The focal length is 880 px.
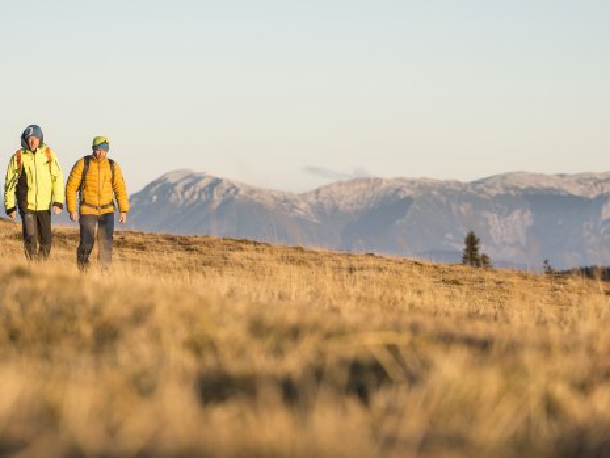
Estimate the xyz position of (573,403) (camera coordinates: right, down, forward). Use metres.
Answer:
(1.44, 0.94, 4.78)

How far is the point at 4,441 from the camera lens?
11.4 feet

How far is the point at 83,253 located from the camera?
51.5 ft

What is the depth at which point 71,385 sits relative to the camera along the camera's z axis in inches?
165

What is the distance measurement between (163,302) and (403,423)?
11.5 ft

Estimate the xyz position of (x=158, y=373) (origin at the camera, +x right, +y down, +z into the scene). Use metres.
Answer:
(-0.81, 0.79, 4.80)

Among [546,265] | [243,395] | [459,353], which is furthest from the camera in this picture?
[546,265]

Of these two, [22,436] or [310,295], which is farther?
[310,295]

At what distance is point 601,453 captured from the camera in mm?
4049

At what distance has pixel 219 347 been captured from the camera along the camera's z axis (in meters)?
5.72

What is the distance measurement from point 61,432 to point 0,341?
2512 mm

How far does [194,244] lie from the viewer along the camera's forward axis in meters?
33.1

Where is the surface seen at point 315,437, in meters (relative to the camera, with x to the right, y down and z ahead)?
(0.04, 0.81, 3.42)

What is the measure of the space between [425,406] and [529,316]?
605 cm

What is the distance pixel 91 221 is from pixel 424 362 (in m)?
11.2

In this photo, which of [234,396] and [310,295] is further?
[310,295]

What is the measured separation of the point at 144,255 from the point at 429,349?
2339cm

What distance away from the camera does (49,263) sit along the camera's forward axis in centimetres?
1105

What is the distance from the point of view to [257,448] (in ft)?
11.1

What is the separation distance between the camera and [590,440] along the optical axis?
4.18 meters

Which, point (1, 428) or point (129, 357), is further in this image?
point (129, 357)

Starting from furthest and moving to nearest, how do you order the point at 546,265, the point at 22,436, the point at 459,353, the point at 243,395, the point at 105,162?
the point at 546,265, the point at 105,162, the point at 459,353, the point at 243,395, the point at 22,436

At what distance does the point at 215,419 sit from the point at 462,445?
1050 mm
